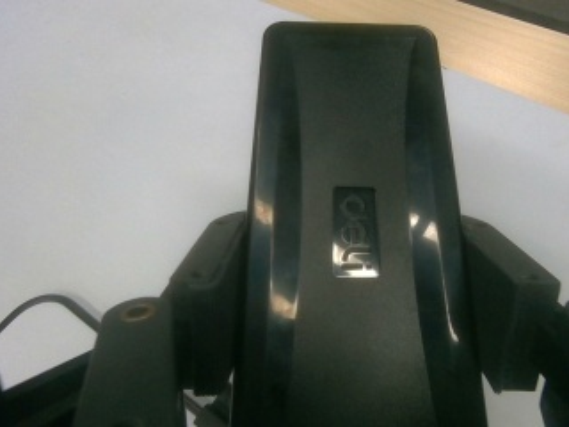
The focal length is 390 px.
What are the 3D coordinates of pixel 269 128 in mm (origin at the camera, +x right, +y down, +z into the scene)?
(-3, -19, 88)

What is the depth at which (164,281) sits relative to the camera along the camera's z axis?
190 mm

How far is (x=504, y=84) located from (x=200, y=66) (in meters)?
0.20

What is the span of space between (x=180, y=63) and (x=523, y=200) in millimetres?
229

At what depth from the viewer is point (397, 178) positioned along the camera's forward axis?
82mm

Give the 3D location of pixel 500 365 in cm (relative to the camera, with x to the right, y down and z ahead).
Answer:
(3.9, 2.7, 6.6)

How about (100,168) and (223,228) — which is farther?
(100,168)

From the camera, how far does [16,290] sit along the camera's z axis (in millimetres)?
198

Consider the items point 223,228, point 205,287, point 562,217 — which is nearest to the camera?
point 205,287

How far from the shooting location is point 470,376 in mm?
69

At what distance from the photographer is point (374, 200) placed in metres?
0.08

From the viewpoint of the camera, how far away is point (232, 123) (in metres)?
0.24

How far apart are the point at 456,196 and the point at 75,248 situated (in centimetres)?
19.1

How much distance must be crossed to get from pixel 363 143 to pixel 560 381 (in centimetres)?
5.7

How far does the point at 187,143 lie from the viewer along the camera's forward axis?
0.23 m

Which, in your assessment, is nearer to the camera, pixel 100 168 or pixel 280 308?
pixel 280 308

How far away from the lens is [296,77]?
0.305ft

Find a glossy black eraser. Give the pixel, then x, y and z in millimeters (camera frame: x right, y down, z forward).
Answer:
(345, 134), at (14, -18, 87)
